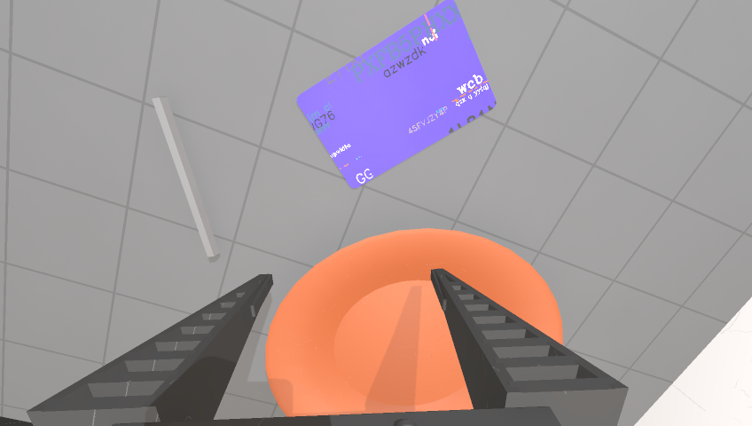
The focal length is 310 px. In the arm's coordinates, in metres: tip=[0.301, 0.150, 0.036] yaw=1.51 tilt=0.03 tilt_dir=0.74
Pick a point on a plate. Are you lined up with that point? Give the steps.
Plate: at (391, 324)
Where the gripper would land: (352, 266)
Error right in the image ~ 0.022 m
Error up in the image ~ -0.048 m
Image right, in the arm's axes = (cos(yaw), sin(yaw)) = (cos(1.51), sin(1.51)) = (0.061, 0.998)
Image up, in the arm's axes = (-sin(yaw), cos(yaw)) = (-0.998, 0.061)
Move = error right * image right + error up * image up = 0.022 * (0.061, 0.998) + (-0.048) * (-0.998, 0.061) = (0.049, 0.019) m
Target = tip + move = (0.301, 0.150) + (0.049, 0.019) = (0.350, 0.169) m
Length of the move = sqrt(0.049**2 + 0.019**2) = 0.053 m
Lined up (within 0.02 m)? 0.053 >= 0.02, so no
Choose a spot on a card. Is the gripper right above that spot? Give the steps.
Card: at (399, 96)
Where the gripper would land: (352, 266)
Error right in the image ~ 0.026 m
Error up in the image ~ 0.087 m
Image right, in the arm's axes = (cos(yaw), sin(yaw)) = (cos(1.51), sin(1.51)) = (0.061, 0.998)
Image up, in the arm's axes = (-sin(yaw), cos(yaw)) = (-0.998, 0.061)
Move = error right * image right + error up * image up = 0.026 * (0.061, 0.998) + 0.087 * (-0.998, 0.061) = (-0.085, 0.031) m
Target = tip + move = (0.301, 0.150) + (-0.085, 0.031) = (0.216, 0.181) m
Length of the move = sqrt((-0.085)**2 + 0.031**2) = 0.090 m
Lined up (within 0.02 m)? 0.090 >= 0.02, so no
